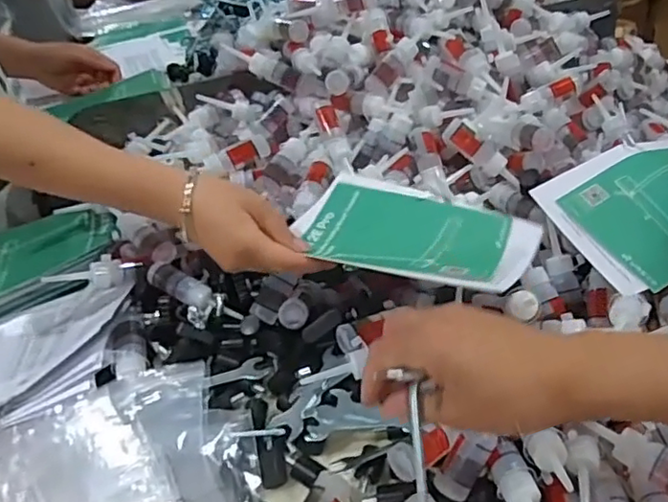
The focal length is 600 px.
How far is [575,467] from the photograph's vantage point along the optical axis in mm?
395

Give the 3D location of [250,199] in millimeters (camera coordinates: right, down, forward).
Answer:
(-66, -42, 504)

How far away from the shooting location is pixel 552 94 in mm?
642

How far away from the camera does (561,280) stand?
511 mm

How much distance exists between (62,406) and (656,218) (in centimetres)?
52.6

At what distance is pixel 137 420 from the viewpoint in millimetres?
509

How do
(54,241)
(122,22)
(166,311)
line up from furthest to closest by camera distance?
(122,22), (54,241), (166,311)

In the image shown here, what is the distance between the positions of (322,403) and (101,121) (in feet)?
1.556

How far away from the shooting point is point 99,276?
2.114 ft

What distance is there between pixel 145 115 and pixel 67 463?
431mm

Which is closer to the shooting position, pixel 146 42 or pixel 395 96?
pixel 395 96

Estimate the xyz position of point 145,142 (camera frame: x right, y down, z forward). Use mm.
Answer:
(-225, -134, 772)

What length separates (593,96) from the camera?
0.660 m

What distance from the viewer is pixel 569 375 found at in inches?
11.39

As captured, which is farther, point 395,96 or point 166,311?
point 395,96

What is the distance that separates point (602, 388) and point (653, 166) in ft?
1.071

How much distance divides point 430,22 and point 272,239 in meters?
0.365

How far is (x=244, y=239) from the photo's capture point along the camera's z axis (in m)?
0.492

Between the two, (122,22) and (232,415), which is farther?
(122,22)

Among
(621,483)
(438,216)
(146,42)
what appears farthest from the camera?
(146,42)

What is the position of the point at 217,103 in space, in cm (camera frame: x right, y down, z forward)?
(-13.3, -17.4, 73.1)

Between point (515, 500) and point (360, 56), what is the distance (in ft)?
1.667

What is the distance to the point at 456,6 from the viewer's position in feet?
2.379
